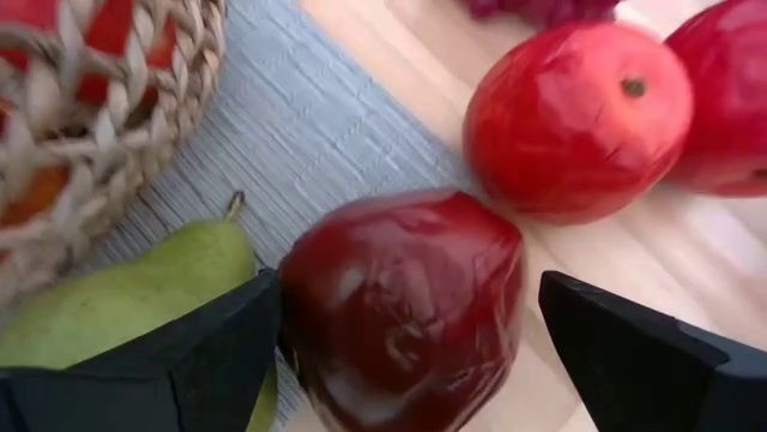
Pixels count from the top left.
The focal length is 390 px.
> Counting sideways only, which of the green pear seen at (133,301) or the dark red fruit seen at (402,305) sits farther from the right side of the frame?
The green pear.
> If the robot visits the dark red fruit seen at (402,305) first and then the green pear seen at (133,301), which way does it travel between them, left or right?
Left.
